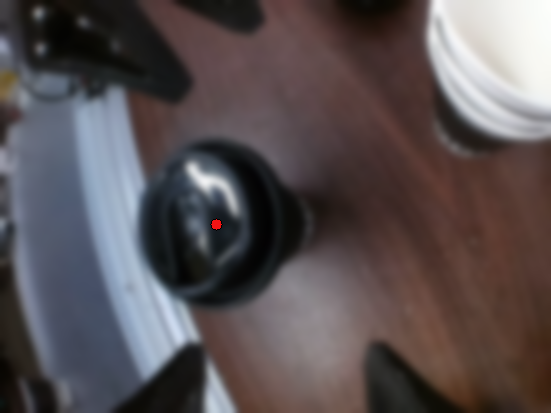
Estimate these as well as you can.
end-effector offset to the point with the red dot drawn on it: Left 30 millimeters, up 27 millimeters, forward 52 millimeters.
